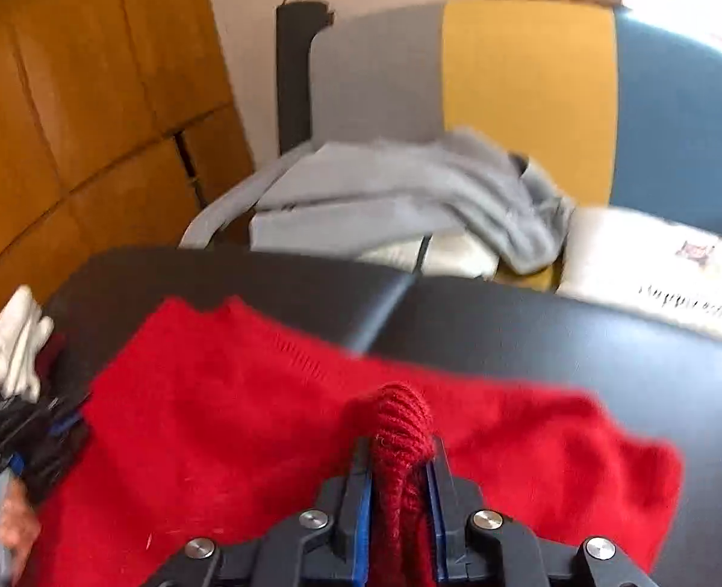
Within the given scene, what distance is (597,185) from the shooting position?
0.655 meters

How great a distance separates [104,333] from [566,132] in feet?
2.998

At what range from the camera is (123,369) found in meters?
0.309

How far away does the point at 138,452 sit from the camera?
0.238m

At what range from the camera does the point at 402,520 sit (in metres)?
0.089

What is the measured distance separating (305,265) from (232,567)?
405mm

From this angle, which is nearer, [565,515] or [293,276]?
[565,515]

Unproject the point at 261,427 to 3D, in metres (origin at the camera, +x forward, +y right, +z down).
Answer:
(0.235, -0.069, 0.089)

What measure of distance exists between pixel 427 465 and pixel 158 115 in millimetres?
1332

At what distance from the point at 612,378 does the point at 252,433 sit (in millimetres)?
279

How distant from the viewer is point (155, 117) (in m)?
1.002

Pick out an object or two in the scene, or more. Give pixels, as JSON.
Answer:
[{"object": "white cloth", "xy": [6, 343]}]

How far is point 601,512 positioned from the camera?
14.3 cm

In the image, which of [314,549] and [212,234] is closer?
[314,549]

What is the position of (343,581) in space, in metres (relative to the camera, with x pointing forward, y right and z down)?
(0.057, -0.005, 0.056)

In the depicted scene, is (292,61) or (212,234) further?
(292,61)

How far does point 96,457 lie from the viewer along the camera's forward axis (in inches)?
9.78

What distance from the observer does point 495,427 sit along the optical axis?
0.670 feet
